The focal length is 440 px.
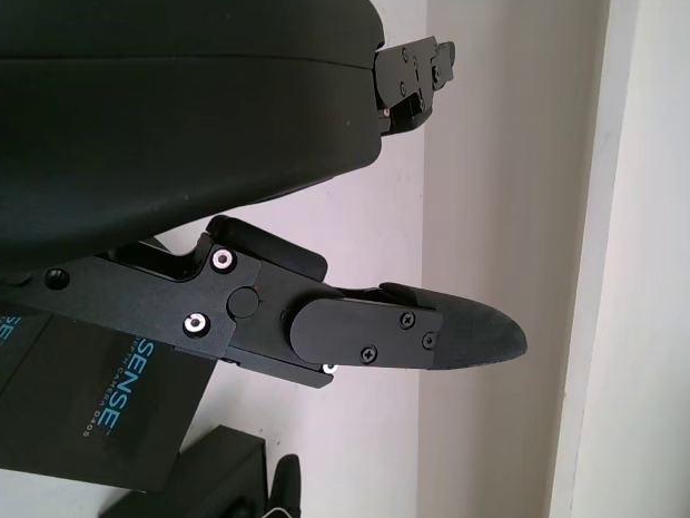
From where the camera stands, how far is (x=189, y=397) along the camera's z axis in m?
0.178

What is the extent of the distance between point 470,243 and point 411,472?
0.980 ft

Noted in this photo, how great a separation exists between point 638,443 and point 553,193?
0.312m

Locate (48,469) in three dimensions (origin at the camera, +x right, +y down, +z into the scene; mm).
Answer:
(-91, 64, 133)

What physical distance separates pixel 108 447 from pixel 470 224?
429 millimetres

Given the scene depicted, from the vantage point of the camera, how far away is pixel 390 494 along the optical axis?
0.492 meters

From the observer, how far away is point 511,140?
0.460m

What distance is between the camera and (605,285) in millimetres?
477

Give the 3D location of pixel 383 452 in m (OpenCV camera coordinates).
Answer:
(0.041, 0.206, 0.466)

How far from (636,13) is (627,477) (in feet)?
1.643

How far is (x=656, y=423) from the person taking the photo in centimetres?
49.2

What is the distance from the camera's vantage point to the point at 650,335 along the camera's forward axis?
0.474 meters

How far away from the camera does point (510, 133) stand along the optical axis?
0.459m

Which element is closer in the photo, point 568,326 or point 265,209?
point 265,209

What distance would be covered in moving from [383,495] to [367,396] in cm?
13.9

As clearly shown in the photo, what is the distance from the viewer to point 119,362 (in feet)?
0.492

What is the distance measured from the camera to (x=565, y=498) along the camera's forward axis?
0.492 meters

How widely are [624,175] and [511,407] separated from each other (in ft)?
0.945

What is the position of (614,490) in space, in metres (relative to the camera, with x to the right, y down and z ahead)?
(0.327, 0.280, 0.528)

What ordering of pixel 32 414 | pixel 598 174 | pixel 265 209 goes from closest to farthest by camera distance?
pixel 32 414 → pixel 265 209 → pixel 598 174

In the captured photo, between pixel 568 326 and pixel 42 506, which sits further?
pixel 568 326

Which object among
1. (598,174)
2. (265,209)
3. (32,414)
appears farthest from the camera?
(598,174)
